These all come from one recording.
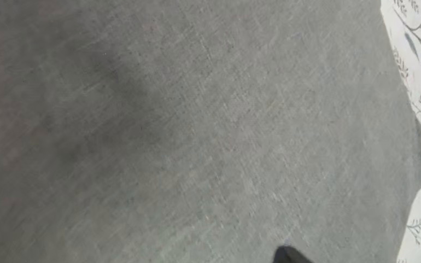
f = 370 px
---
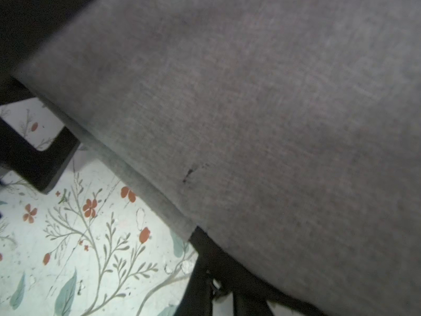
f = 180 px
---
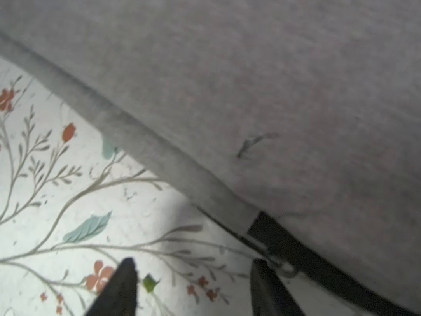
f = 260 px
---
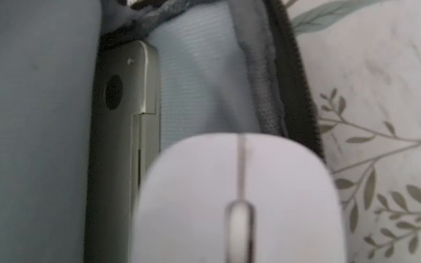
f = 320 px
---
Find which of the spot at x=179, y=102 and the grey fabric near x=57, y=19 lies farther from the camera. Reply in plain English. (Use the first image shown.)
As for the spot at x=179, y=102 and the grey fabric near x=57, y=19, the farther away is the spot at x=179, y=102.
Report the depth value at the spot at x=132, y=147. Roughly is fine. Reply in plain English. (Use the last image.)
The range from the camera to the spot at x=132, y=147 is 14 centimeters.
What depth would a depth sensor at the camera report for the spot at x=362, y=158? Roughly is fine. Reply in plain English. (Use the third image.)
Along the camera's viewing axis, the spot at x=362, y=158 is 8 centimeters out.
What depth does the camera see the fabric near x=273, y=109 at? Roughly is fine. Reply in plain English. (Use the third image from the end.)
Seen from the camera, the fabric near x=273, y=109 lies at a depth of 7 centimeters.
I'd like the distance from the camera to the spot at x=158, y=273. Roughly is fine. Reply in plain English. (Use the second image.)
The distance between the lens and the spot at x=158, y=273 is 11 centimeters.
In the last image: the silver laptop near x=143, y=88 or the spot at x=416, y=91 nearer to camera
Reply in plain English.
The nearer to the camera, of the silver laptop near x=143, y=88 and the spot at x=416, y=91, is the spot at x=416, y=91.
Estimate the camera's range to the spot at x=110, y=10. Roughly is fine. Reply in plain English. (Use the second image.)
Along the camera's viewing axis, the spot at x=110, y=10 is 10 centimeters out.
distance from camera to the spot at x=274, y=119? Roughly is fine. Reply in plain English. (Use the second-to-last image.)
The photo places the spot at x=274, y=119 at a depth of 8 centimeters.
